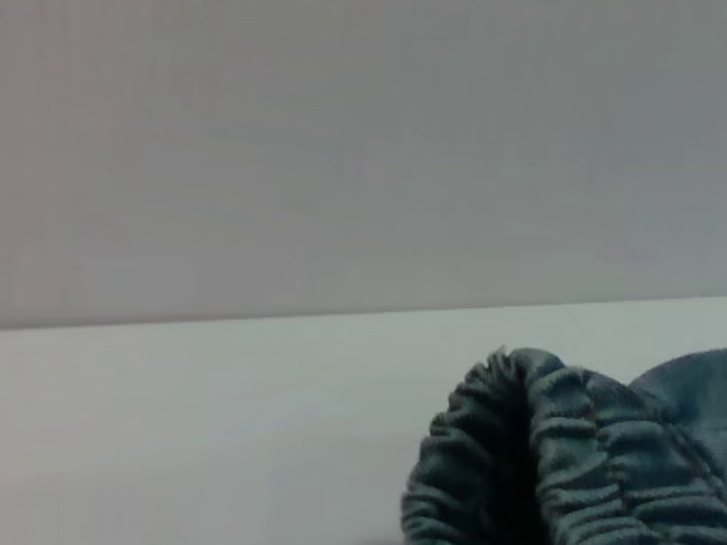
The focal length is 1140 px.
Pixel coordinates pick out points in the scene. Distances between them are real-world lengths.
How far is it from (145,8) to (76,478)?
0.12 metres

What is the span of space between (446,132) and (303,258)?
5.8 centimetres

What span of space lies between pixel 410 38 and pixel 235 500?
13.6cm

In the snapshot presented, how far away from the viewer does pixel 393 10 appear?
316mm

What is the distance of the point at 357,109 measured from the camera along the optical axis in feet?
1.08

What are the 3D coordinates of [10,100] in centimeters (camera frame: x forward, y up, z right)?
(29.2, 4.3, -8.8)

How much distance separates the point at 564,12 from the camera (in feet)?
1.11

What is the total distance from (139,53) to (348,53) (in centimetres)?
5.7

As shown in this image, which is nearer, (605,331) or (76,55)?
(76,55)

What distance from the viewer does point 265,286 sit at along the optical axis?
14.02 inches

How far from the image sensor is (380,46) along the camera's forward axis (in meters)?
0.32

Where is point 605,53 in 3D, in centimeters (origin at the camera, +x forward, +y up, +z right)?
(35.1, 6.6, 7.3)

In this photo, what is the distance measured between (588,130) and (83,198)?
158 mm

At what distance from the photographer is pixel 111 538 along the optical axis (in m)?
0.27

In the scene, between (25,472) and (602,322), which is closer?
(25,472)

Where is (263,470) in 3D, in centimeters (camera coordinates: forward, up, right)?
(30.0, -5.2, -2.6)

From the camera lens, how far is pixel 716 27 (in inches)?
14.28

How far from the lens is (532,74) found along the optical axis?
0.35 metres

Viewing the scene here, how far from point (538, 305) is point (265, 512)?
0.516 feet

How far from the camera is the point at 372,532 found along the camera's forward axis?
0.941ft
